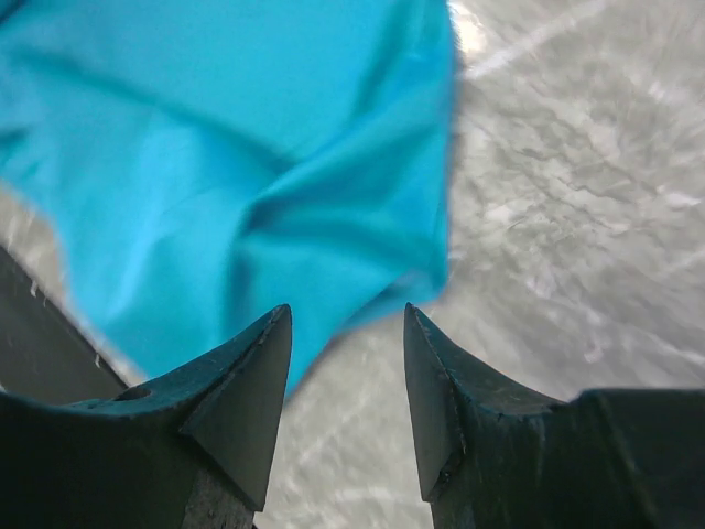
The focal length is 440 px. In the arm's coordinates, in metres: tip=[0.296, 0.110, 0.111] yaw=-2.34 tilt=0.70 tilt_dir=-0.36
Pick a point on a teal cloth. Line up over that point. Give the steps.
Teal cloth: at (228, 160)
Where the gripper would land: (391, 271)
Error right in the picture ≈ -0.097 m
Error up in the picture ≈ 0.051 m
Picture right, in the arm's axes = (cos(yaw), sin(yaw)) = (cos(-2.34), sin(-2.34)) = (-0.696, -0.718)
Picture up, in the arm's axes = (-sin(yaw), cos(yaw)) = (0.718, -0.696)
Move = error right * picture right + error up * picture up = -0.097 * (-0.696, -0.718) + 0.051 * (0.718, -0.696) = (0.104, 0.034) m
Goal = tip + move = (0.296, 0.110) + (0.104, 0.034) = (0.400, 0.144) m
Length of the move = sqrt(0.104^2 + 0.034^2) = 0.109 m
Lined up before moving (within 0.02 m)? 0.109 >= 0.02, so no
